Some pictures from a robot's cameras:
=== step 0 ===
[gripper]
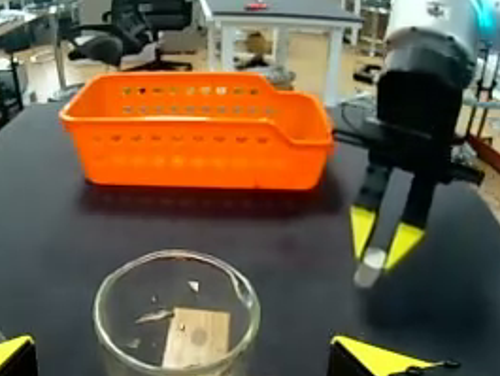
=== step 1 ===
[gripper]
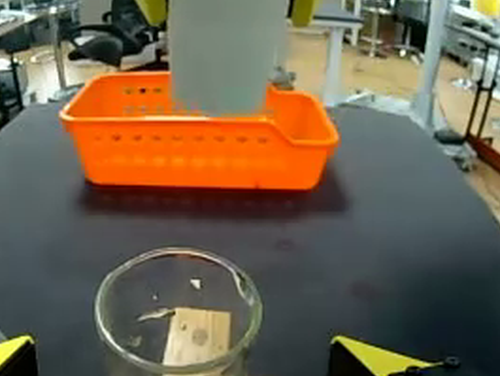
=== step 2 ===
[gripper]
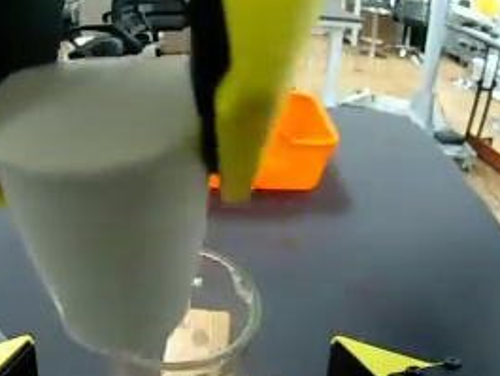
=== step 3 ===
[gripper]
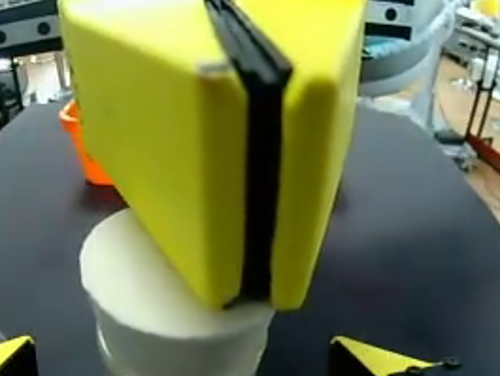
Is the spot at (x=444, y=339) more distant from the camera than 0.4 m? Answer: no
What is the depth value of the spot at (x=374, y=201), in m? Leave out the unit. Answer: 0.448
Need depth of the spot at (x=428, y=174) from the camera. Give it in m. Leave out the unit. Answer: 0.512
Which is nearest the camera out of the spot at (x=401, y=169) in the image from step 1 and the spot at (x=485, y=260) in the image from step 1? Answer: spot at (x=485, y=260) in the image from step 1
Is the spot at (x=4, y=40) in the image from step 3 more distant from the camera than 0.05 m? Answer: yes
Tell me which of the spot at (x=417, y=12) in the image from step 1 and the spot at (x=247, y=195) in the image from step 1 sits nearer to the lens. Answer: spot at (x=247, y=195) in the image from step 1
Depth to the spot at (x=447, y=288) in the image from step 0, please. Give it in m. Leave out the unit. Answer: 0.338
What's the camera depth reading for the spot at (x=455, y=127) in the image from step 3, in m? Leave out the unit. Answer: 2.725
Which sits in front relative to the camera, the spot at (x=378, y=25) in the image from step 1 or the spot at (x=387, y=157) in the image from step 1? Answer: spot at (x=387, y=157) in the image from step 1
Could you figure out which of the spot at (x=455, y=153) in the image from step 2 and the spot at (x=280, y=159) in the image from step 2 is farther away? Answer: spot at (x=455, y=153) in the image from step 2
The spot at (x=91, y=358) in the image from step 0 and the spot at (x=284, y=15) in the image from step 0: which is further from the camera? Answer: spot at (x=284, y=15) in the image from step 0
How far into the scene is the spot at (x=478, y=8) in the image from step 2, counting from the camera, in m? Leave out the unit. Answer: 3.883
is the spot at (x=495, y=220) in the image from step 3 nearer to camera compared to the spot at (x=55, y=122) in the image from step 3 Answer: yes
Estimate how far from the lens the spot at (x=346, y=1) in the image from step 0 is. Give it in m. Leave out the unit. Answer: 4.552
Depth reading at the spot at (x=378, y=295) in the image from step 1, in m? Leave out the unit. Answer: 0.328
